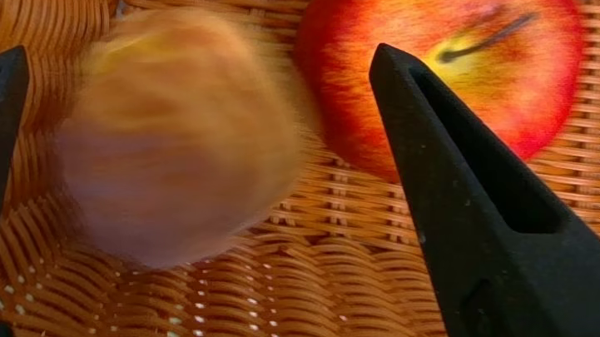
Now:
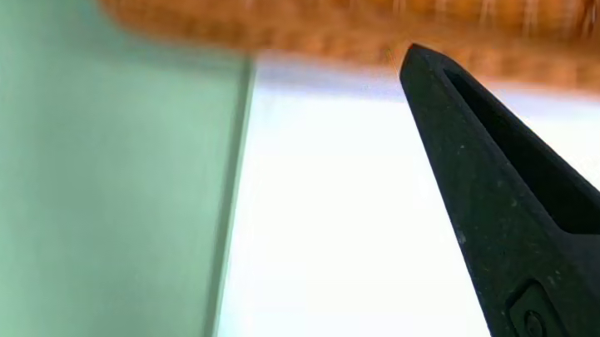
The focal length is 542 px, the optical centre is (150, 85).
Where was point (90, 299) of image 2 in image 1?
out of view
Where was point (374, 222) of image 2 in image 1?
out of view
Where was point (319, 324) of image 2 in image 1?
out of view
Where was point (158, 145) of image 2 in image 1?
out of view
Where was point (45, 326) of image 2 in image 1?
out of view
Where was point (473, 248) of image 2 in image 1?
on the gripper
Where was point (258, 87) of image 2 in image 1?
out of view
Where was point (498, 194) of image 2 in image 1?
on the gripper
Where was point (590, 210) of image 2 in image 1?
on the gripper
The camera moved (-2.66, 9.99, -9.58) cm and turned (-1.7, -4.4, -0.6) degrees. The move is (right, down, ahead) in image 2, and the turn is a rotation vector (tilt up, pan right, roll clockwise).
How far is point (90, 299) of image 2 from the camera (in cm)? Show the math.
Match in image 1: out of view, so can't triangulate
Depth ≈ 31.5 cm
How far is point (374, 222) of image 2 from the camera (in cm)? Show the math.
Match in image 1: out of view, so can't triangulate
Depth ≈ 30.8 cm
